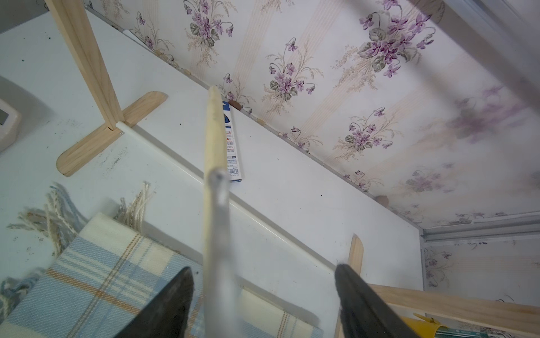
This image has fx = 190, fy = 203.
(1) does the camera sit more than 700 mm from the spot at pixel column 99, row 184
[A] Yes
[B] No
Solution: [B]
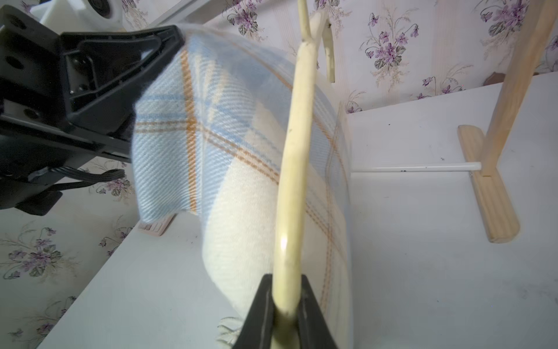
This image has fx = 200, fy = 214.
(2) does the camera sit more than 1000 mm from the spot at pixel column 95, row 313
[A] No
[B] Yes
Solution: [A]
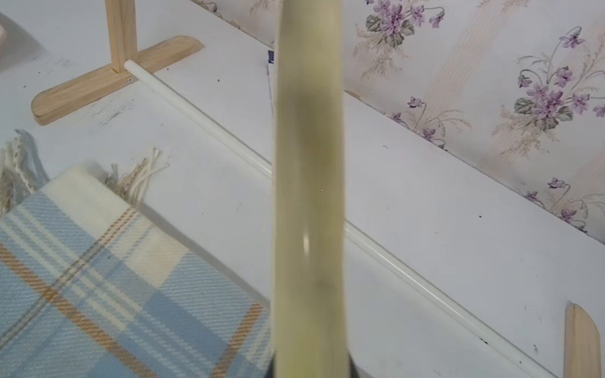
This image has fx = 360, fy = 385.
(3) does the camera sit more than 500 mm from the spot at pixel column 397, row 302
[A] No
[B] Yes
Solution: [A]
